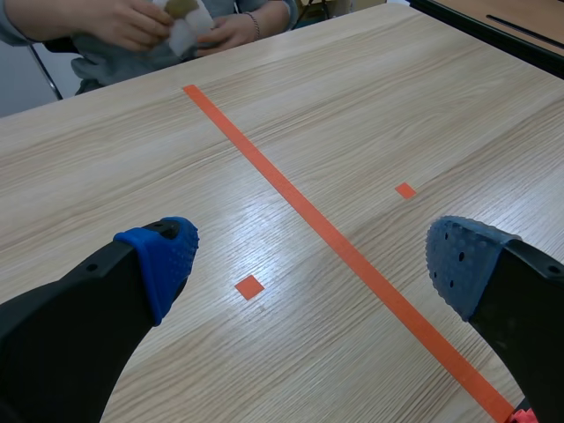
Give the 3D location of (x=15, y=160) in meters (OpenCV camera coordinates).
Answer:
(-0.323, -0.069, 0.410)

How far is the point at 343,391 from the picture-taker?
27.5 centimetres

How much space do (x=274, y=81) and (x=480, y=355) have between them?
1.472 ft

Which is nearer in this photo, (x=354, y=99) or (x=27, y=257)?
(x=27, y=257)

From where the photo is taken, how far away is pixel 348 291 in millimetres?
328

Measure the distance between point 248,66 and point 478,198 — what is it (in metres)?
0.394

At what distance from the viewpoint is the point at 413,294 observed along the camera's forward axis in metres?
0.329

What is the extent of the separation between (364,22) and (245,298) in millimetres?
612

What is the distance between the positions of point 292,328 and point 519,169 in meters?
0.363

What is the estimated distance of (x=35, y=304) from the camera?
0.063 metres

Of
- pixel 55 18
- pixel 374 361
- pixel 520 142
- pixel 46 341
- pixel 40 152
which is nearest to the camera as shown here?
pixel 46 341

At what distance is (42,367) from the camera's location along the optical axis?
6.4 cm

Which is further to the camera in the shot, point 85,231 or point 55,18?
point 55,18

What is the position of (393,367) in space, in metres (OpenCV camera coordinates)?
(0.091, 0.125, 0.288)

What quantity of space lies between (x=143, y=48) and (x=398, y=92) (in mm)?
411

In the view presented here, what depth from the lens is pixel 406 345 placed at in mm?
300

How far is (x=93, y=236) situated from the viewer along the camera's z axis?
1.155ft

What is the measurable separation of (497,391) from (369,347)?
0.107 metres

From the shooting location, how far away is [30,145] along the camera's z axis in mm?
427

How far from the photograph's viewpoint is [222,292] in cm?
32.2

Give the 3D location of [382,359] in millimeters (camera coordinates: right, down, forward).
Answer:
(82, 120, 291)

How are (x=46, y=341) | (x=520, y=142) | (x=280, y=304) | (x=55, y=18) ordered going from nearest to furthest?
(x=46, y=341) → (x=280, y=304) → (x=520, y=142) → (x=55, y=18)

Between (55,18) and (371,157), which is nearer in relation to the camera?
(371,157)
